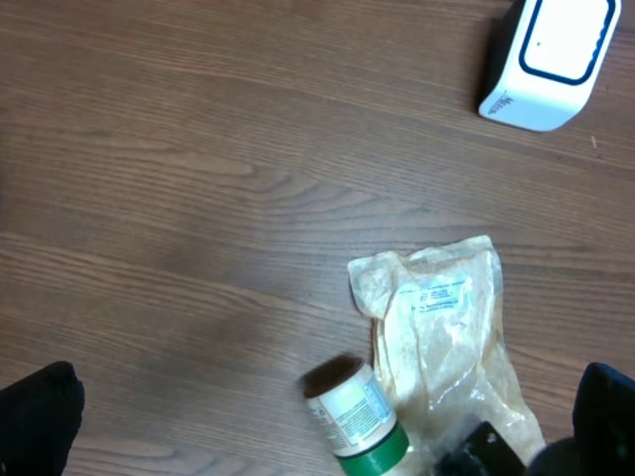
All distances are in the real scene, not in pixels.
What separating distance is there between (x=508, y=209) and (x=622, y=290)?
153 mm

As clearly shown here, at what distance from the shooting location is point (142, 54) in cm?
43.6

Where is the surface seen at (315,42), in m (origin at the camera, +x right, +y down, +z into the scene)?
(-0.003, -0.208, 0.458)

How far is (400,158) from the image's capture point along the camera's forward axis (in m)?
0.455

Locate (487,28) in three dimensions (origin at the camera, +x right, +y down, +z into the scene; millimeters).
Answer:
(189, -234, 481)

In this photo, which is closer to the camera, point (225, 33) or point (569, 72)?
point (569, 72)

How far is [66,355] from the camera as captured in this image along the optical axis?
15.76 inches

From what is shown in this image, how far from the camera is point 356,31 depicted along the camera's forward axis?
0.465m

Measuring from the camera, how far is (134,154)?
425mm

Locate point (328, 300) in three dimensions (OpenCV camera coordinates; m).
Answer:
(0.011, 0.063, 0.432)

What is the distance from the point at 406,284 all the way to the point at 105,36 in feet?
1.301

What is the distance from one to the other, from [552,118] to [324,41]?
9.78 inches

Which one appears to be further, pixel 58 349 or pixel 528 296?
pixel 528 296

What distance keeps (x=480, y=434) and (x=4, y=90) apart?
1.756ft

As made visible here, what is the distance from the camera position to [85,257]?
41.1 centimetres

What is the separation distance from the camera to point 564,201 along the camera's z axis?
47.1cm

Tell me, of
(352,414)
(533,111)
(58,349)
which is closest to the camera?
(352,414)

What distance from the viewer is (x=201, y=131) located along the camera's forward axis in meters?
0.435

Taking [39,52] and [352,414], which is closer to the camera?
[352,414]

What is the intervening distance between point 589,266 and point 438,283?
0.185 m

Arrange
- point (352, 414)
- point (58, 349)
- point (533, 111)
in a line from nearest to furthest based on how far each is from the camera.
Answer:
point (352, 414), point (58, 349), point (533, 111)

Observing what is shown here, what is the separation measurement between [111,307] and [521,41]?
1.526 feet

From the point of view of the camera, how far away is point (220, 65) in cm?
44.4
